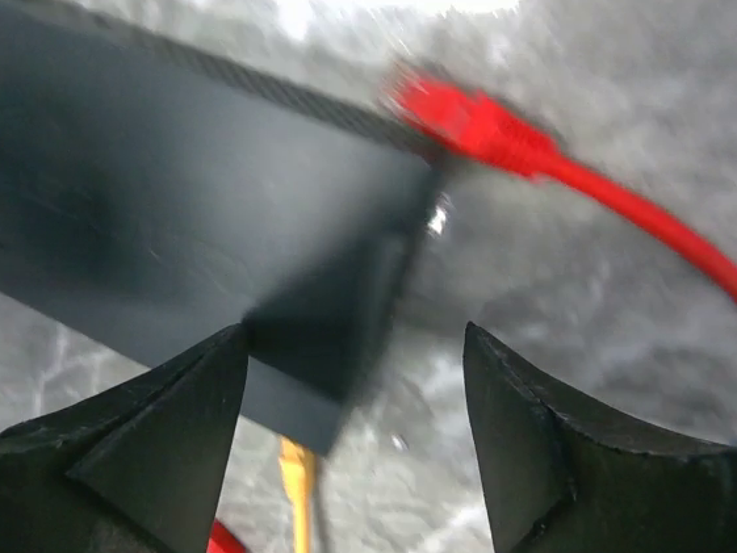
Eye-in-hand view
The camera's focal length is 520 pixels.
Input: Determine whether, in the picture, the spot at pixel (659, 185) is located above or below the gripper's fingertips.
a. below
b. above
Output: b. above
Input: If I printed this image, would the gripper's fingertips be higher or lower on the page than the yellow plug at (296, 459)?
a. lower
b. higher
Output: b. higher
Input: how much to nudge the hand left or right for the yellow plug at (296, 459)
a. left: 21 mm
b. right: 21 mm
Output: a. left: 21 mm
